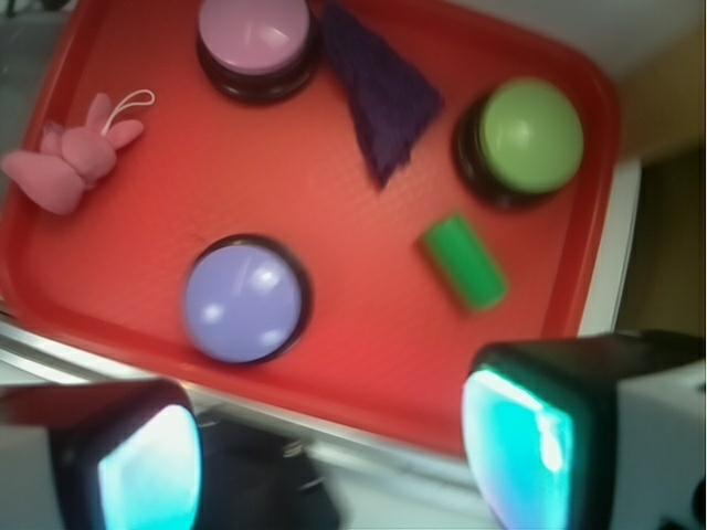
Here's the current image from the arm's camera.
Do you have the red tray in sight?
Yes
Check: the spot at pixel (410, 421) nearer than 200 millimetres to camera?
No
